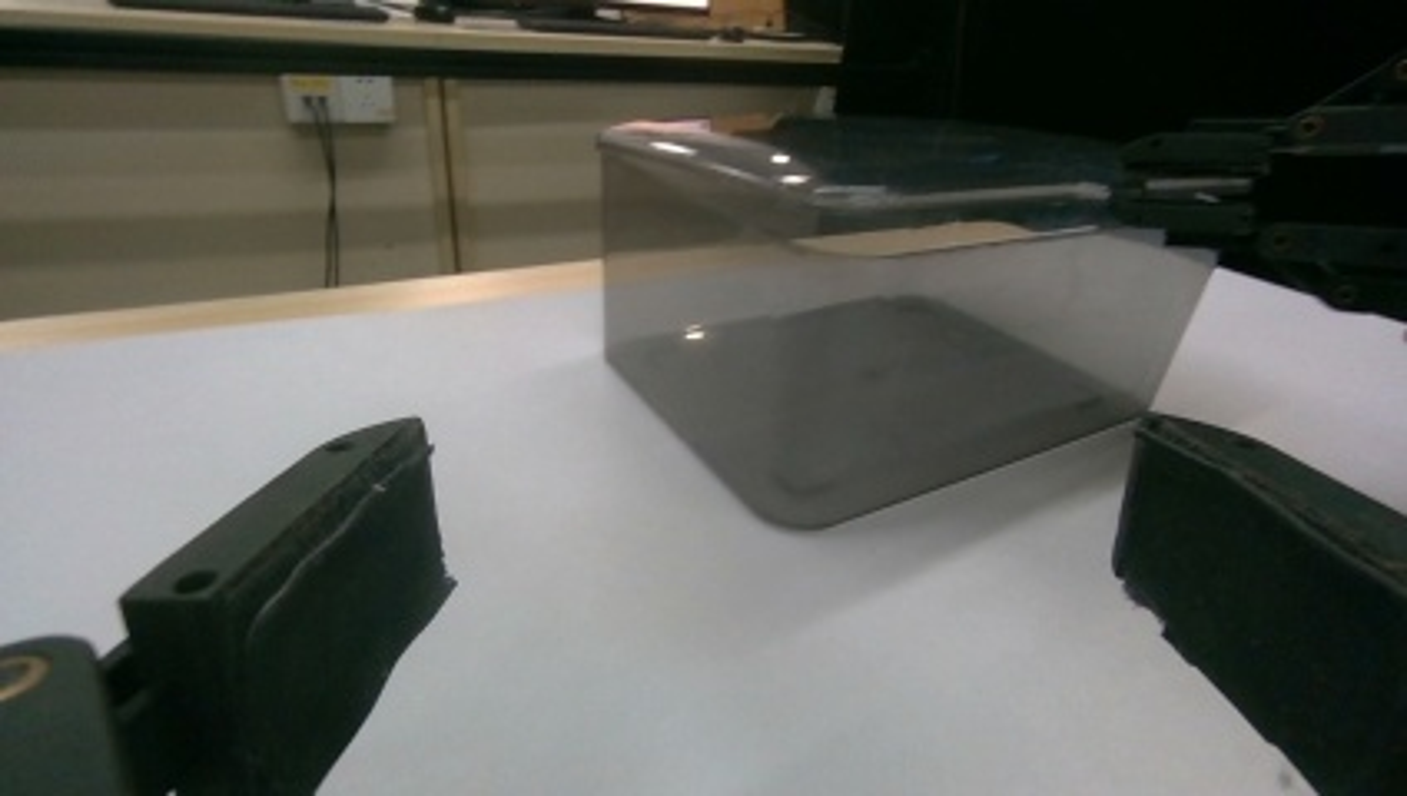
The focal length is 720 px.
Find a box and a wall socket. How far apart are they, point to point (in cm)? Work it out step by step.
Box: pixel (897, 316), depth ≈ 21.4 cm
Wall socket: pixel (360, 94), depth ≈ 122.5 cm
Difference in the image plane ≈ 81.6 cm
Depth difference = 122.5 - 21.4 = 101.1 cm
Straight-line distance = √(difference in the image plane² + depth difference²) = √(81.6² + 101.1²) = 129.9 cm
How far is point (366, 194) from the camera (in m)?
1.32
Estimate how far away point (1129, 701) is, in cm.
19.6
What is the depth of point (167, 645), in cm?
5.6
